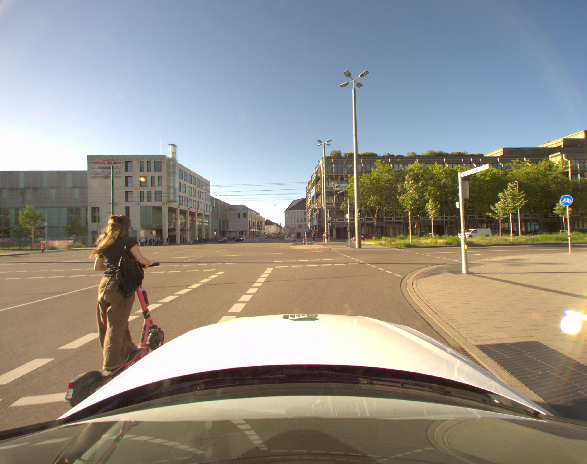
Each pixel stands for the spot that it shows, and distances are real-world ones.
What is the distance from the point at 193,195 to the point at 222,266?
6322 cm

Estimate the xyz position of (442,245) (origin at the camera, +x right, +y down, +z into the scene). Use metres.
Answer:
(12.10, 1.18, 18.37)

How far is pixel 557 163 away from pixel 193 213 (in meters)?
93.9

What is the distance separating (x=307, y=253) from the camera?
49.7ft

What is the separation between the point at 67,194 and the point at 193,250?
54.9 meters

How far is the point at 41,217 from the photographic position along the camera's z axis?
3108 centimetres

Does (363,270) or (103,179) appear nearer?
(363,270)

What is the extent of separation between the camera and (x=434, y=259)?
1146cm

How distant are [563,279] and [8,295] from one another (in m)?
15.1

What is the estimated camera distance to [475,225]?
58104mm

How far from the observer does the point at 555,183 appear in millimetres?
49300

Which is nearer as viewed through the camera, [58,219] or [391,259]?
[391,259]

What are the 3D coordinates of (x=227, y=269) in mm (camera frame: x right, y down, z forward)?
(-2946, 1611, 9201)

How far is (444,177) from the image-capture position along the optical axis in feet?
140

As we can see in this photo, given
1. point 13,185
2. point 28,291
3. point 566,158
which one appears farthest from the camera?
point 566,158

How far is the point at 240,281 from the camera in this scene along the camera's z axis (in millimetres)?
7116

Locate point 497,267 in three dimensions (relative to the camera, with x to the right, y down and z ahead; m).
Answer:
(7.94, 1.42, 8.72)

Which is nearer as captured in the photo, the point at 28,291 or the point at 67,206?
the point at 28,291

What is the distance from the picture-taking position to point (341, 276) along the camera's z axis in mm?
7501

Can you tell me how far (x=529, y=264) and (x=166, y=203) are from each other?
5966 centimetres

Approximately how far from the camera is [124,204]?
51157 mm

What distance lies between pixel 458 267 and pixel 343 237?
2089 inches

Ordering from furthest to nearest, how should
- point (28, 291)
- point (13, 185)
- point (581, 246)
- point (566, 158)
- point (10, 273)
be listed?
point (566, 158) → point (13, 185) → point (581, 246) → point (10, 273) → point (28, 291)
